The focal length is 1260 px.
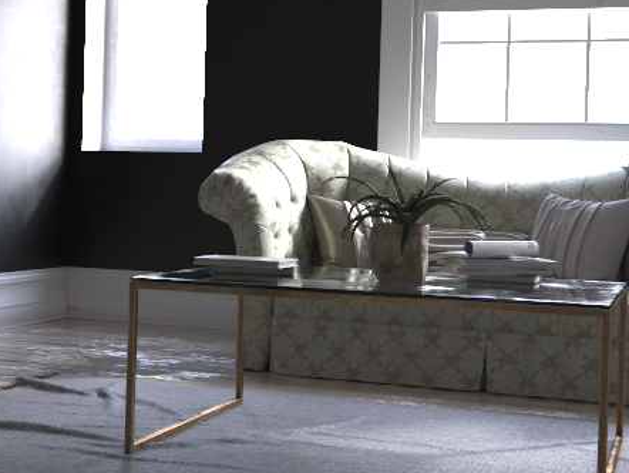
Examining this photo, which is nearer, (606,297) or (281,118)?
(606,297)

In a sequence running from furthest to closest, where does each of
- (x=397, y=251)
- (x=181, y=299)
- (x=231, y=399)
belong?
1. (x=181, y=299)
2. (x=231, y=399)
3. (x=397, y=251)

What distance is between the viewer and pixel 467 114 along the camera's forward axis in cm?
731

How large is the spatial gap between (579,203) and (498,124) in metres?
1.08

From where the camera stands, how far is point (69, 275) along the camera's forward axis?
8.04 metres

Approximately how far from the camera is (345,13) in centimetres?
752

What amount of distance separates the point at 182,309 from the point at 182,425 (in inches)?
135

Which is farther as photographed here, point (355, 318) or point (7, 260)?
point (7, 260)

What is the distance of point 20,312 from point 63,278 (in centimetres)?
61

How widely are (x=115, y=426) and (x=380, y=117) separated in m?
3.41

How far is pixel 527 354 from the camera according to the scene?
5631 mm

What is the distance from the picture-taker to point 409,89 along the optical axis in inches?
287

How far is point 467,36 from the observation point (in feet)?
24.0

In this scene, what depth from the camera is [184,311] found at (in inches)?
307

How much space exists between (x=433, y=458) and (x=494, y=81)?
3544mm

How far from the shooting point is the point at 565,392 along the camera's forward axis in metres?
5.55

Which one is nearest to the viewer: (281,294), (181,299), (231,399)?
(281,294)

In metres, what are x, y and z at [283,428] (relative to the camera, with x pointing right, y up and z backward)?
(-0.11, -0.68, -4.55)

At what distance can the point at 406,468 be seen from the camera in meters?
3.99

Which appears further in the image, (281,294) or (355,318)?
(355,318)

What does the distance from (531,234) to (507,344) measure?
3.18 feet

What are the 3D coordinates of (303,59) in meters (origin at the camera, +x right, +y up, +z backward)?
(-0.07, 1.07, -7.60)

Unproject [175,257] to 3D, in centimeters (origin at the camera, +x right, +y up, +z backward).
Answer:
(-87, -13, -785)
